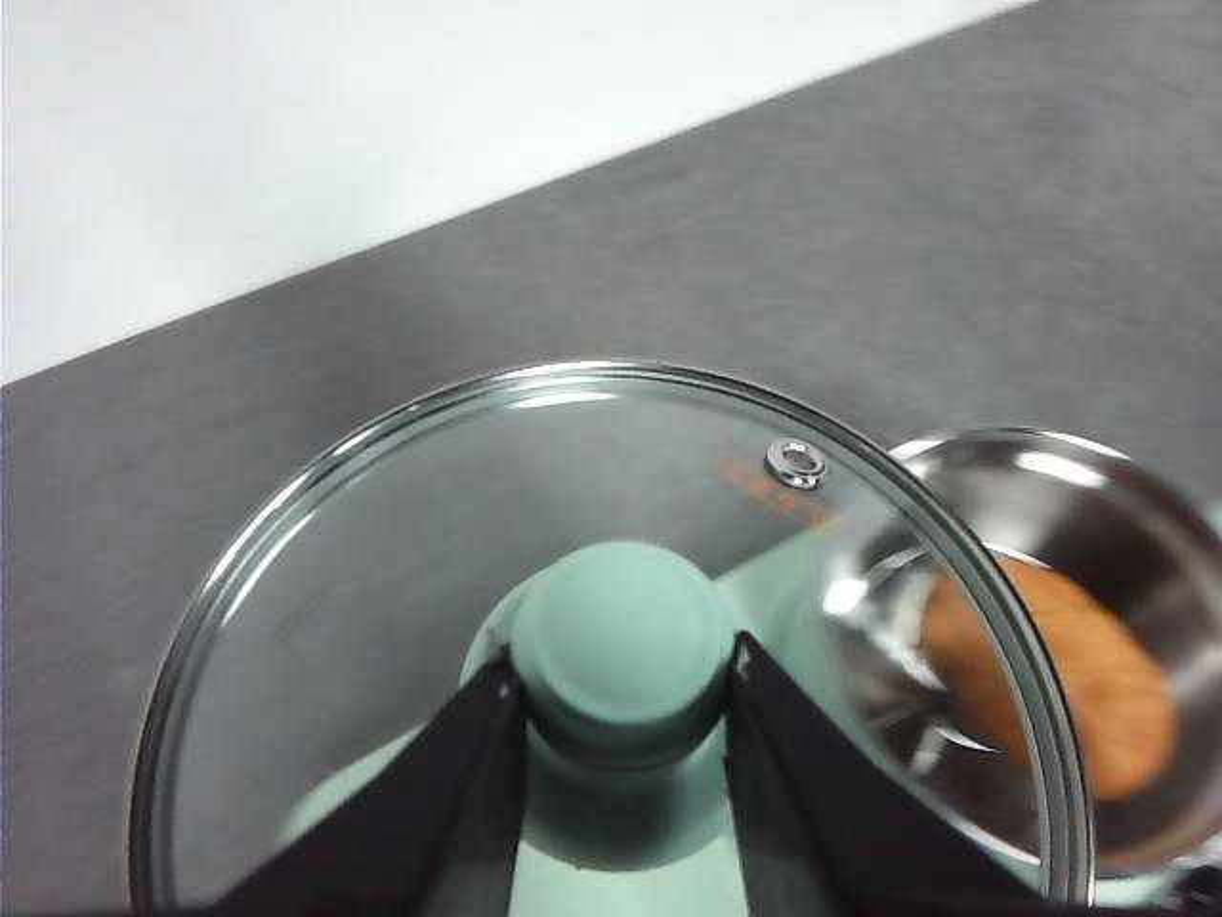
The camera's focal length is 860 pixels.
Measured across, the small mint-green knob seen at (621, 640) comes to 0.03m.
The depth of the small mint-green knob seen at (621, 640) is 0.11m.
